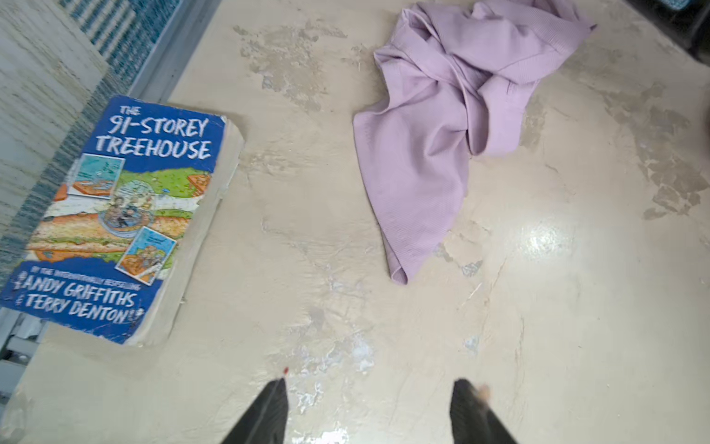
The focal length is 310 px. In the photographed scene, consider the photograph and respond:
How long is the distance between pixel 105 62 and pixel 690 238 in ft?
2.314

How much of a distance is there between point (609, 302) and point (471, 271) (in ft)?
0.519

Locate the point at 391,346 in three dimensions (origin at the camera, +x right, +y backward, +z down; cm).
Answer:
(3.6, -30.0, 11.2)

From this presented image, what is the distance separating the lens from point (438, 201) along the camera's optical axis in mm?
344

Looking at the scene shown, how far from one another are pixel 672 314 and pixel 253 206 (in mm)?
469

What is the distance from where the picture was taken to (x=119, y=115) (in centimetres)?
31.5

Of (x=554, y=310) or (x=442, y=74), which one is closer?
(x=554, y=310)

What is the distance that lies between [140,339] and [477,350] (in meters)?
0.294

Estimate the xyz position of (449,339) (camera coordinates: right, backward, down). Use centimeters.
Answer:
(9.4, -30.6, 10.9)

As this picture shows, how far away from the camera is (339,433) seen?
0.912 feet

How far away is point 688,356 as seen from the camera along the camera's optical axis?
0.319 meters

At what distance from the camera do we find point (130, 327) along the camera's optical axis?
0.813 ft

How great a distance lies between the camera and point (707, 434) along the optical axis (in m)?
0.300

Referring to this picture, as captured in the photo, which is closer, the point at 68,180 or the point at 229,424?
the point at 229,424

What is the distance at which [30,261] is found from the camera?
274 millimetres

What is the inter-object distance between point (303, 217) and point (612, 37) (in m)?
0.506

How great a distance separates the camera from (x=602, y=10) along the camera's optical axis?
449 millimetres

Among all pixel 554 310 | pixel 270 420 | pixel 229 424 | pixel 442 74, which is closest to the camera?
pixel 270 420

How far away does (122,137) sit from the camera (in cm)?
30.8

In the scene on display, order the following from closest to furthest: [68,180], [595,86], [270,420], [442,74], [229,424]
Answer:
[270,420] < [229,424] < [68,180] < [442,74] < [595,86]

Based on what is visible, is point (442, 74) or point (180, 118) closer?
point (180, 118)

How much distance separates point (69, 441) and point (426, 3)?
0.564m

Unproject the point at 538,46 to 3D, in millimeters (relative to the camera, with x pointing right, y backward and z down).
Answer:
(215, -356, -192)
